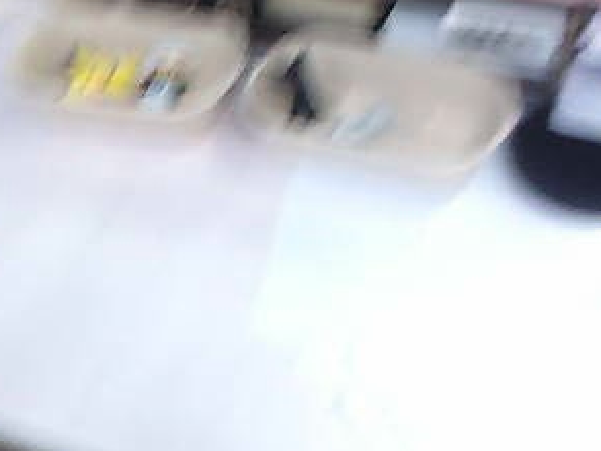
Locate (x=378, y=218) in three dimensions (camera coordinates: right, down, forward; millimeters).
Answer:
(54, -5, 659)

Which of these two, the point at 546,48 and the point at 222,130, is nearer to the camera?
the point at 546,48

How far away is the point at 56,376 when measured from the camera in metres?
0.579

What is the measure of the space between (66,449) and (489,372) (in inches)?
9.86

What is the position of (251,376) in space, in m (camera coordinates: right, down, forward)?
(-0.030, 0.091, 0.574)

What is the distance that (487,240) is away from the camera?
0.640 meters

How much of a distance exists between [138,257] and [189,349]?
88 mm

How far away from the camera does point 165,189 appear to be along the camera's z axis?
68.7 centimetres

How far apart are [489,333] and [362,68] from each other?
0.236 m

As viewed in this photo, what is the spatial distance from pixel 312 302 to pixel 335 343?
3.4 centimetres

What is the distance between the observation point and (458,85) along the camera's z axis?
27.41 inches

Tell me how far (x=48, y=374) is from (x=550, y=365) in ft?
0.992

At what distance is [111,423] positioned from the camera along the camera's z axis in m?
0.555

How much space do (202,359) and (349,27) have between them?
0.976 ft

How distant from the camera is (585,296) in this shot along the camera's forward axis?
60.6 cm

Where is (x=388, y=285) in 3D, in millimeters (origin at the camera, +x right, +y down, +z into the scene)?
(56, 39, 617)

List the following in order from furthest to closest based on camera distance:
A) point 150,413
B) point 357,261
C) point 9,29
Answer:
1. point 9,29
2. point 357,261
3. point 150,413

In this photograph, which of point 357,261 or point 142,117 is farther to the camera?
point 142,117

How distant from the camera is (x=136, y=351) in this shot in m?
0.589

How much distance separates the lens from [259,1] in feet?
2.380

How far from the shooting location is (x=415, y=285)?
61.6 cm

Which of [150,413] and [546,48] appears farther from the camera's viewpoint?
[546,48]

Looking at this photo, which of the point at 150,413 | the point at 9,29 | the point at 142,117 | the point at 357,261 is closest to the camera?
the point at 150,413
